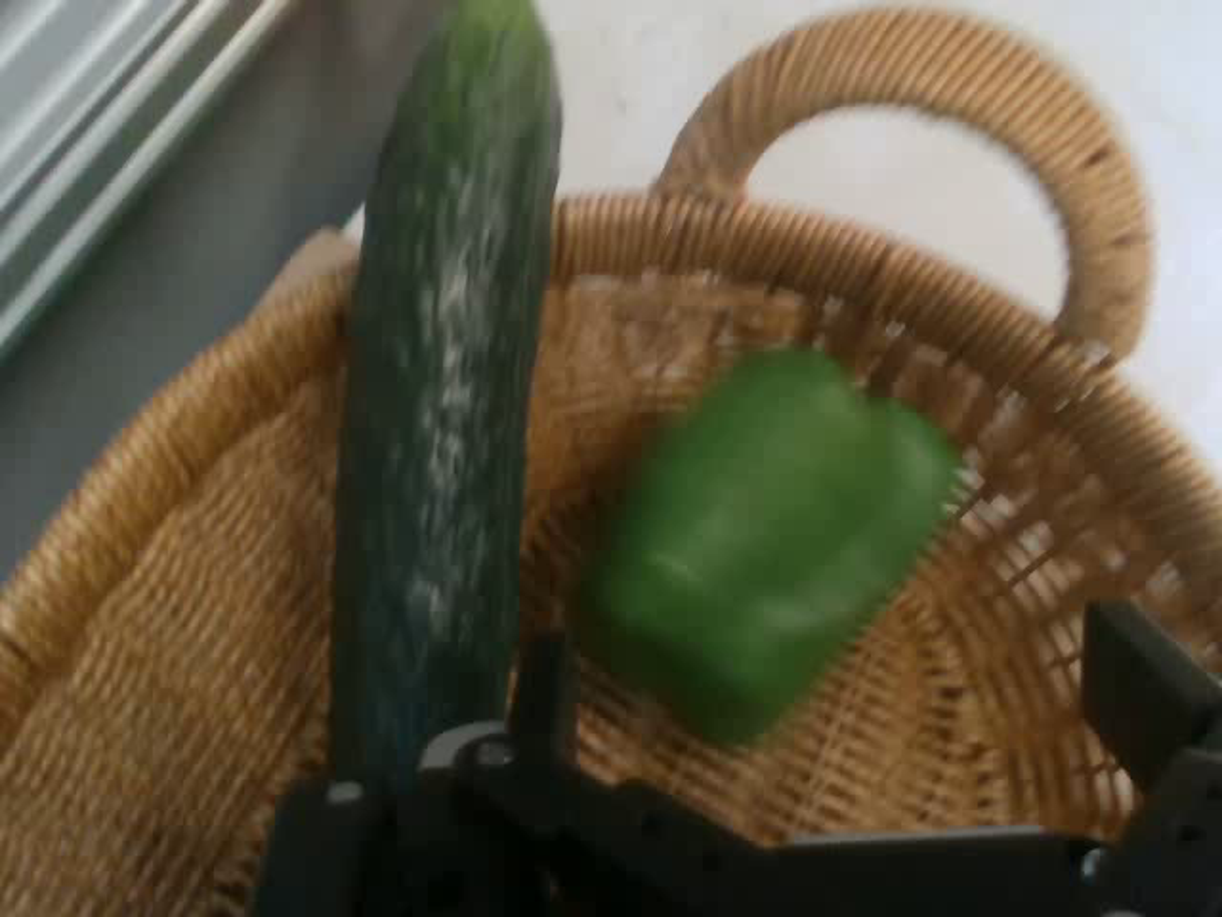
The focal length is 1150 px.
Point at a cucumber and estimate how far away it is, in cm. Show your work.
Pixel: (443, 383)
Edge pixels: (349, 379), (528, 395)
Span in the image = sqrt((528 - 349)^2 + (395 - 379)^2) = 180 px
Actual span: about 3.5 cm
Distance from the camera = focal length * actual span / span in the image = 1150 * 3.5 / 180 = 22.4 cm
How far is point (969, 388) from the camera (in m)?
0.279
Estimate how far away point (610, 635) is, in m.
0.262
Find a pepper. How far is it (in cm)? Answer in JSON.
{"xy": [764, 537], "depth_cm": 25.7}
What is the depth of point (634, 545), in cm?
25.7
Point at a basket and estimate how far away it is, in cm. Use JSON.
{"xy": [155, 633], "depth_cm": 26.2}
